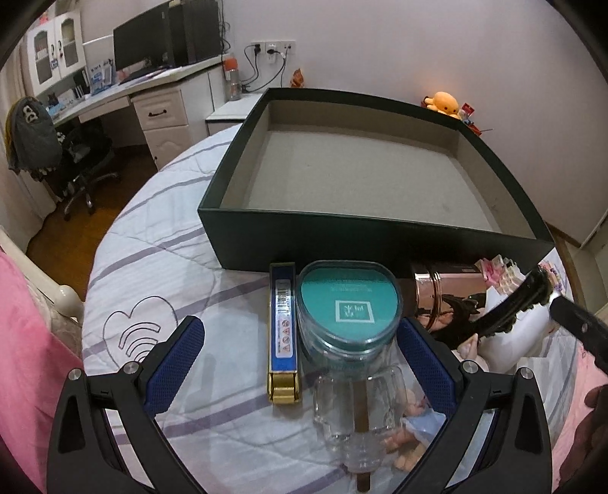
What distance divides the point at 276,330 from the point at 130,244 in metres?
0.14

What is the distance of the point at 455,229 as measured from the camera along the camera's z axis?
110 mm

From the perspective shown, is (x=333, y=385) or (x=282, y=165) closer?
(x=333, y=385)

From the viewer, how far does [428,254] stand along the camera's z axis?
0.425 ft

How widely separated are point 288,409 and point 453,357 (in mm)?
84

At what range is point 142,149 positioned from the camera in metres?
1.60

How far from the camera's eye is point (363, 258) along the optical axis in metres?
0.14

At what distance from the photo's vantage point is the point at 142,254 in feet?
0.50

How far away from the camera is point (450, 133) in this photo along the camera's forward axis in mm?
259

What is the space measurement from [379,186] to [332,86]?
1.19 meters

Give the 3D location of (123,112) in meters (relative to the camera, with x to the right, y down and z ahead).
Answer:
(-1.436, -1.133, 1.258)

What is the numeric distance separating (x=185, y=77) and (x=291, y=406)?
111.5cm

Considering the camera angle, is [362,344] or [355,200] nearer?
[362,344]

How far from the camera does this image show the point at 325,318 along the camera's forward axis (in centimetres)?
9.8

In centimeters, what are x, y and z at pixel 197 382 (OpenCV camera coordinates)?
(-5.6, 7.3, 10.6)

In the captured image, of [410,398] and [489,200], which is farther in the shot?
[489,200]

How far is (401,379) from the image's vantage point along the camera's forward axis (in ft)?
0.36

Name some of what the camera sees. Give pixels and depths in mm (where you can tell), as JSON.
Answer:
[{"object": "dark box", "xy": [380, 243], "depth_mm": 125}, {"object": "clear glass mug", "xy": [355, 407]}, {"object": "rose-gold cylinder", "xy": [445, 293], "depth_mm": 105}, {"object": "teal-lidded clear container", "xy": [348, 308]}, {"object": "striped bed cover", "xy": [160, 243], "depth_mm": 160}]
